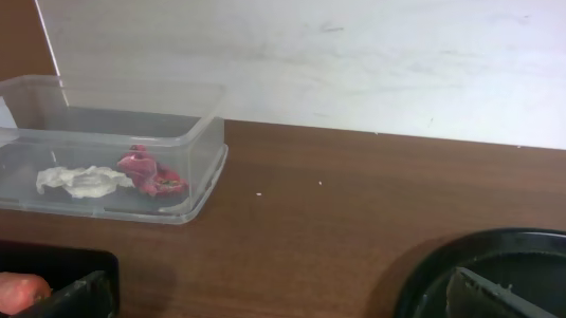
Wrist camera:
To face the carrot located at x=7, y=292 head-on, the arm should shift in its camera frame down.
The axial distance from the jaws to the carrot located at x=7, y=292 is 0.119 m.
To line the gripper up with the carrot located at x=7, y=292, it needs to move 0.208 m left.
